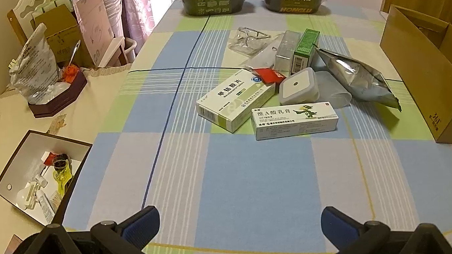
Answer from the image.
1. Is the cardboard box located at (x=293, y=120) more than 0.021 meters wide?
Yep.
2. what's the camera-frame offset from the white barcode box located at (x=228, y=103) to the cardboard box located at (x=293, y=120) (left/right, up/down, forward/back)?
Right: 0.091 meters, down: 0.027 meters and back: 0.025 meters.
